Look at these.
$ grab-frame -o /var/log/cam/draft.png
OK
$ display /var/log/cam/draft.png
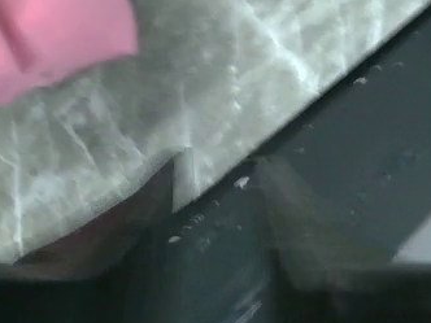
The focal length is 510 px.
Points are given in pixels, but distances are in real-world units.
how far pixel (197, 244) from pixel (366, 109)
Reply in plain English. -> Measured in 3D, the distance from pixel (197, 244) to pixel (366, 109) is 0.11 meters.
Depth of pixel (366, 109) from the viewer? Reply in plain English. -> The distance between the lens and pixel (366, 109) is 0.25 meters.
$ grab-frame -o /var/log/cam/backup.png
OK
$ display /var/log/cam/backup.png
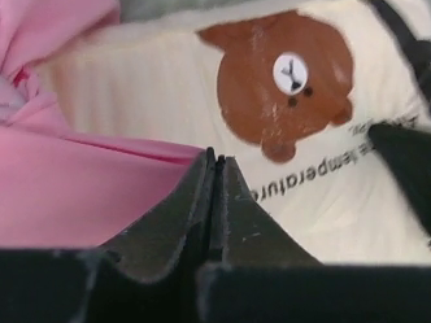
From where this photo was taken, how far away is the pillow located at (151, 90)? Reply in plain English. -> Measured from the camera, the pillow located at (151, 90) is 0.28 meters away.
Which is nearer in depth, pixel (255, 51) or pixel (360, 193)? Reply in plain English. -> Weighing pixel (255, 51) against pixel (360, 193) for camera distance, the nearer is pixel (255, 51).
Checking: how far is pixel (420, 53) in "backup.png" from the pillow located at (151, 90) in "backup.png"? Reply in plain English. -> The vector from pixel (420, 53) in "backup.png" to the pillow located at (151, 90) in "backup.png" has a length of 0.19 meters.
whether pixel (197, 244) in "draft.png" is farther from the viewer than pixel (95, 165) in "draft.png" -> Yes.
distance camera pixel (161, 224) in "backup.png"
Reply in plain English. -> Pixel (161, 224) in "backup.png" lies at roughly 0.09 meters from the camera.
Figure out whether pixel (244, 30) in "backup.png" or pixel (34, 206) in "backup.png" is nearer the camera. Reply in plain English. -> Of pixel (34, 206) in "backup.png" and pixel (244, 30) in "backup.png", the shallower in depth is pixel (34, 206) in "backup.png".
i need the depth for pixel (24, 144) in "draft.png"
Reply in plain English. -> The range from the camera to pixel (24, 144) in "draft.png" is 0.18 meters.
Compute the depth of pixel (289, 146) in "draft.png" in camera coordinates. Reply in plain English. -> Measured from the camera, pixel (289, 146) in "draft.png" is 0.24 meters away.
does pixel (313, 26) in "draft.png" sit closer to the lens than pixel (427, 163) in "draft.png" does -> Yes.
